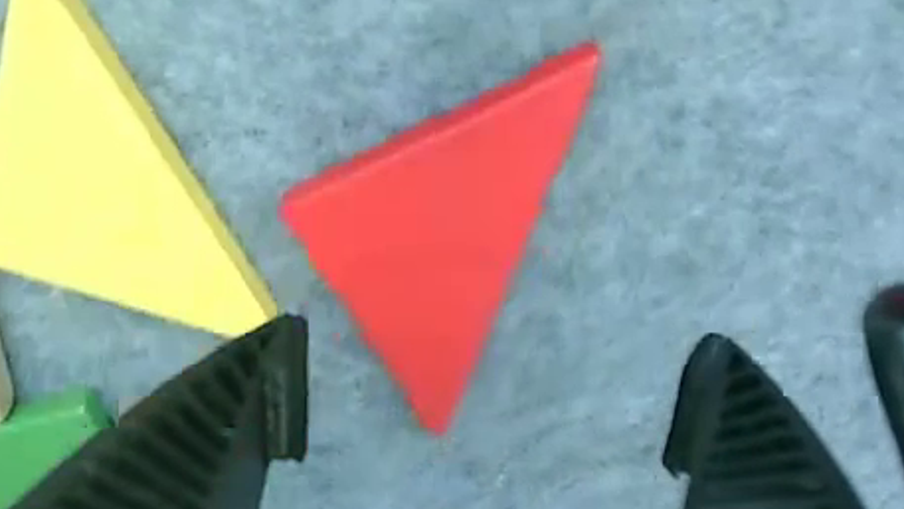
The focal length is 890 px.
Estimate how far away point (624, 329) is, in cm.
19.4
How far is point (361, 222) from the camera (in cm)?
17.4
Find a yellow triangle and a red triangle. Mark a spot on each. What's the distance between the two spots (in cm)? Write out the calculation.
Yellow triangle: at (86, 185), depth ≈ 17.2 cm
Red triangle: at (450, 222), depth ≈ 17.3 cm
Gap across the image ≈ 7.1 cm
Depth gap = 17.3 − 17.2 = 0.1 cm
Distance = √(gap across the image² + depth gap²) = √(7.1² + 0.1²) = 7.1 cm
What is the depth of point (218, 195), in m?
0.182
